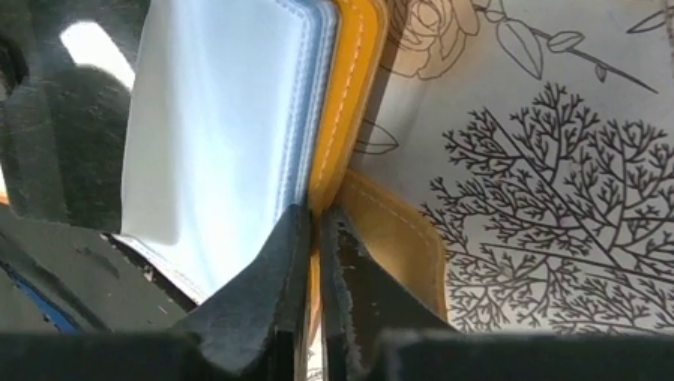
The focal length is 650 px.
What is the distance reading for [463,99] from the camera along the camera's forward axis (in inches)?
4.90

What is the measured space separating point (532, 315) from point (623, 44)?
0.057 m

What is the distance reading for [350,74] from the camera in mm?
127

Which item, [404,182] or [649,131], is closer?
[649,131]

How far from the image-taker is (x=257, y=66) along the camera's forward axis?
0.439 feet

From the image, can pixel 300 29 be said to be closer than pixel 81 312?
Yes

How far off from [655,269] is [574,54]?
0.040m

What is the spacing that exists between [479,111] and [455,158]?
0.011 meters

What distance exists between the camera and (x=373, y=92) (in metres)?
0.136

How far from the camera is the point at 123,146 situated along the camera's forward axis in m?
0.169

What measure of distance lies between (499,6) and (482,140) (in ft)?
0.084

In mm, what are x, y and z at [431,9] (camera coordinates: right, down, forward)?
(18, -34, 121)

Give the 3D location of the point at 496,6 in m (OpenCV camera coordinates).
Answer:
(0.028, -0.033, 0.114)

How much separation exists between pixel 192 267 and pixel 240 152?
0.049 m

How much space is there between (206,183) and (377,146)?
0.047m

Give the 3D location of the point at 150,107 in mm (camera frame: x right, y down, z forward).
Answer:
(-47, -21, 161)

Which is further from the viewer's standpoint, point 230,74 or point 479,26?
point 230,74

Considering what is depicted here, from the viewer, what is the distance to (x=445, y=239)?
13.9 centimetres

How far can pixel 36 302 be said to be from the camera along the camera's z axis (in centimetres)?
26.1

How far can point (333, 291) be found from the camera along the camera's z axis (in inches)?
3.79

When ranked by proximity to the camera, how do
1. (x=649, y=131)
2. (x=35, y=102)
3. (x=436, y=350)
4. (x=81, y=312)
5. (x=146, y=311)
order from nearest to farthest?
(x=436, y=350), (x=649, y=131), (x=35, y=102), (x=146, y=311), (x=81, y=312)

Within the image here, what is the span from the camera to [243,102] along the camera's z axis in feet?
0.463

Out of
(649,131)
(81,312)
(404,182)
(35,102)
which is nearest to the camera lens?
(649,131)
